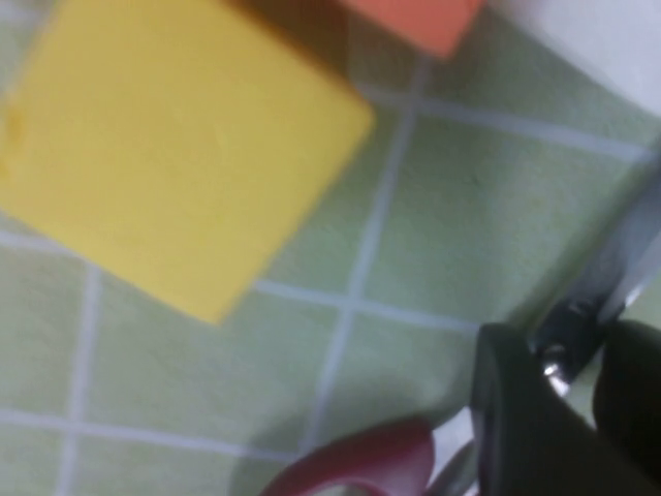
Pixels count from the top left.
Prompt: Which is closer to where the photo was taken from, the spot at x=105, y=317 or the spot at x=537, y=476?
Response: spot at x=537, y=476

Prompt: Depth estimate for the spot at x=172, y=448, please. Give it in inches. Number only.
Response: 5.3

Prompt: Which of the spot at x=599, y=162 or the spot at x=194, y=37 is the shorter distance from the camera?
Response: spot at x=194, y=37

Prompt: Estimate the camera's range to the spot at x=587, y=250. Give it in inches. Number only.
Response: 4.4

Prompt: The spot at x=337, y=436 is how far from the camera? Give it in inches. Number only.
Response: 5.1

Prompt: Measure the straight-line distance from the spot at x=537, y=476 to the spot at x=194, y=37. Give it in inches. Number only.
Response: 2.4

